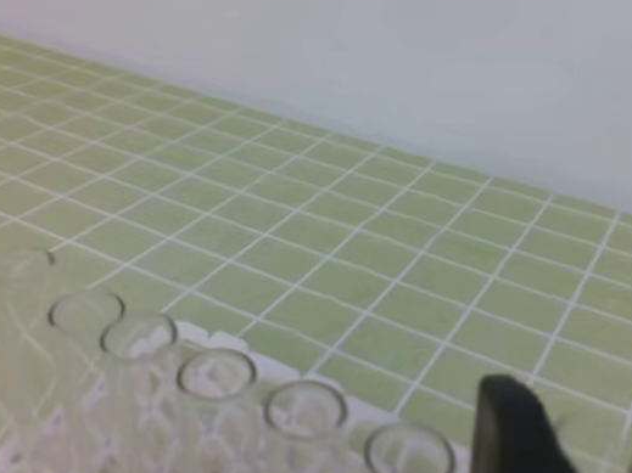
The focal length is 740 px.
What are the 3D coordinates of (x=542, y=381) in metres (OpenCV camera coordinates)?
(0.112, 0.072, 0.368)

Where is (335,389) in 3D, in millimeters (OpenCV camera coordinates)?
(9, 73, 348)

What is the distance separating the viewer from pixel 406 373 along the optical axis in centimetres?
36.5

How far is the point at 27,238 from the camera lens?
447 mm

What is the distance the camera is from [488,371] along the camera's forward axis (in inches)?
14.62

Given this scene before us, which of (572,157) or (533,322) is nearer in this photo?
(533,322)

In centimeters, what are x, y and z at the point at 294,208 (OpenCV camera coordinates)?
(-1.5, -1.9, 50.4)

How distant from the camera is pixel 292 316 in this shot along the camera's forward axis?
39.9 cm

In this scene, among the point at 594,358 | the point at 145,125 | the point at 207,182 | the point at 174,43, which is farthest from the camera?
the point at 174,43

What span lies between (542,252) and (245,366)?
8.75 inches

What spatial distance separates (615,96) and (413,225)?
0.535 ft

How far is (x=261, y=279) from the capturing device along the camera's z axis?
42.7 centimetres

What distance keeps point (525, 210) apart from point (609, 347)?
0.15 m

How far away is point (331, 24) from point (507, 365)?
32.3 cm

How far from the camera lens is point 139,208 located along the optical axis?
488mm

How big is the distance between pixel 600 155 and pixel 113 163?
35.1 centimetres

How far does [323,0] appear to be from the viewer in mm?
580

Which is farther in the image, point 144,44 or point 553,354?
point 144,44

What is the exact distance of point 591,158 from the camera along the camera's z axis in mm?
545

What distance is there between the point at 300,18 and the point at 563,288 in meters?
0.30

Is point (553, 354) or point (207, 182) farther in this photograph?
point (207, 182)

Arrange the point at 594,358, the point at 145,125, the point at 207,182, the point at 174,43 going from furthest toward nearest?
the point at 174,43 → the point at 145,125 → the point at 207,182 → the point at 594,358

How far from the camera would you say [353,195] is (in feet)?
1.73
